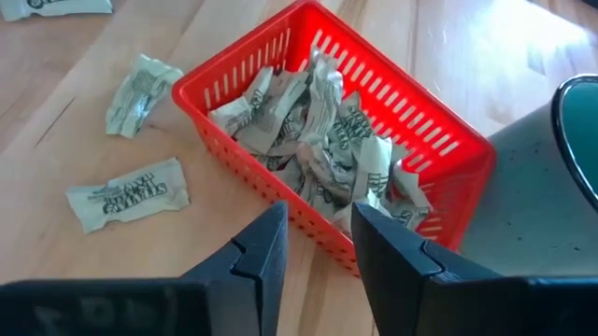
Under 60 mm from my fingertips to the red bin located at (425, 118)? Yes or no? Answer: No.
